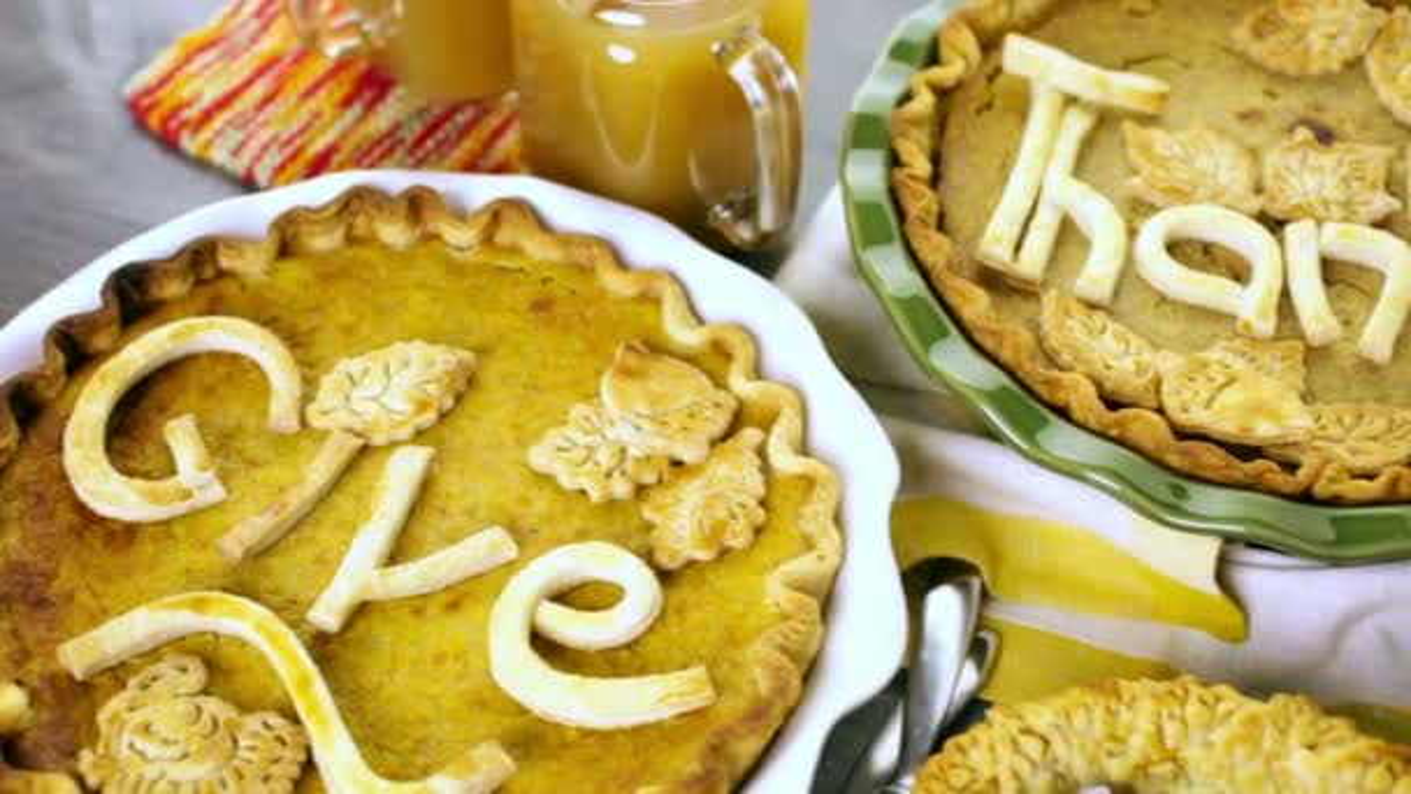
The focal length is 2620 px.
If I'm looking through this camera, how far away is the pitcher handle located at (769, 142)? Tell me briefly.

About 0.899 metres.

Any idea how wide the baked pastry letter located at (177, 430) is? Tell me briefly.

roughly 0.079 metres

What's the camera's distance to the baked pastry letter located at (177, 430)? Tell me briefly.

Looks like 0.828 metres.

